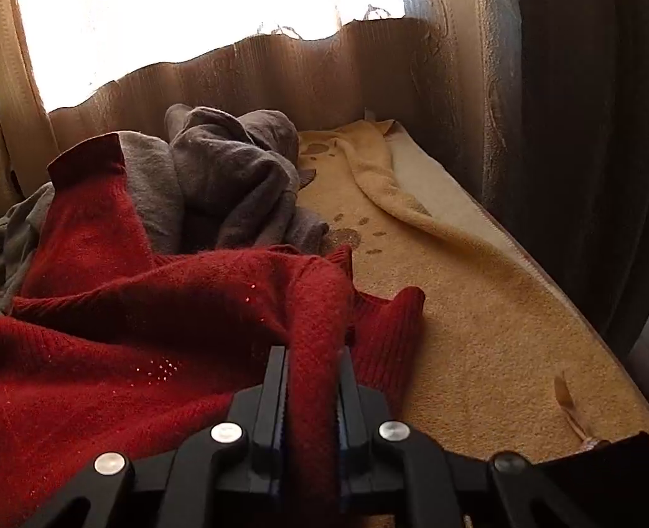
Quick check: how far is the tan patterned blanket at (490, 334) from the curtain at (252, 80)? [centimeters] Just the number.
46.6
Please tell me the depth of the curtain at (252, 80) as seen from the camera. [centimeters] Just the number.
49.9
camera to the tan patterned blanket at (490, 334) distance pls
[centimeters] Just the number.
21.1
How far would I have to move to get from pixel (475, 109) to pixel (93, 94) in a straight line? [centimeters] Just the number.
54.4
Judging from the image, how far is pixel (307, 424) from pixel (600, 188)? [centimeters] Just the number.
73.7
